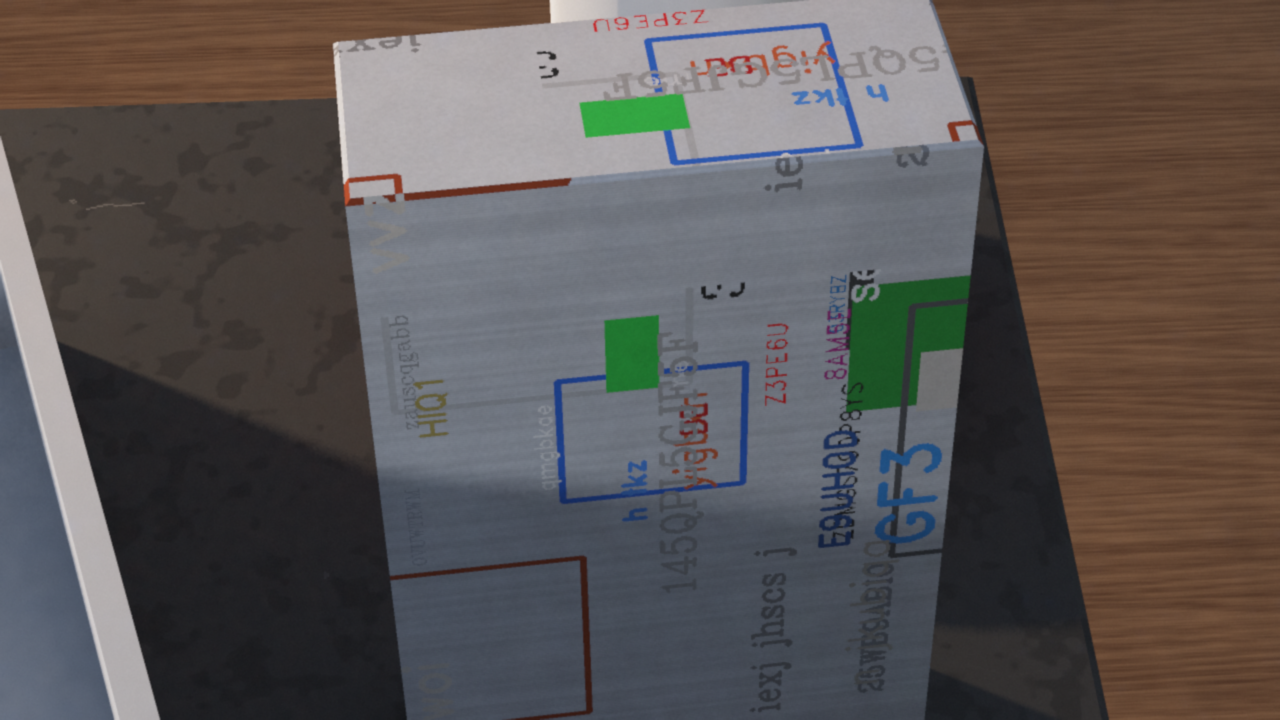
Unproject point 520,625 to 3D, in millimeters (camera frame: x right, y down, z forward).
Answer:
(-21, 46, 451)

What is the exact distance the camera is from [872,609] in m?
0.46

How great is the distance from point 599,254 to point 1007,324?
0.23m

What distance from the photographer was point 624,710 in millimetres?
471

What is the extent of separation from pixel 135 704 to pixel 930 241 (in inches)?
5.44

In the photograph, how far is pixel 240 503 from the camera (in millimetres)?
562

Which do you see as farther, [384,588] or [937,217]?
[384,588]

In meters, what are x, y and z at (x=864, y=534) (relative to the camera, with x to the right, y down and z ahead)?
(0.039, 0.030, 0.446)

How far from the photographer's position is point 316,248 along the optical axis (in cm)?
62.1

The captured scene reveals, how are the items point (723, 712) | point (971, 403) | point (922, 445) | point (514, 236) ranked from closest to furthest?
point (514, 236), point (922, 445), point (723, 712), point (971, 403)

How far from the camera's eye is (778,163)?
0.39 m

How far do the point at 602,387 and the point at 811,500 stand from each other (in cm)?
4.7

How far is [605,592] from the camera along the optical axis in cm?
44.8

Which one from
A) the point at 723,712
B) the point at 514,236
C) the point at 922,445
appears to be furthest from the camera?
the point at 723,712

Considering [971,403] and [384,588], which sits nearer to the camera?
[384,588]

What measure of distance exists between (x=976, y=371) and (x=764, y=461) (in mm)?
169

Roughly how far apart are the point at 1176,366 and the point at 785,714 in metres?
1.23

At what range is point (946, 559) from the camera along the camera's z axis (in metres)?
0.55

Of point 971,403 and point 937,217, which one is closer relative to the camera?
point 937,217

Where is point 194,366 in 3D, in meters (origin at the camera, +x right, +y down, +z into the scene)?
(-0.102, 0.001, 0.593)

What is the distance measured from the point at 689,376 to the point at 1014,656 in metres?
0.15

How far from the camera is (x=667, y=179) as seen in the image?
1.262 ft

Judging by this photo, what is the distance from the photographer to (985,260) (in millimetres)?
615
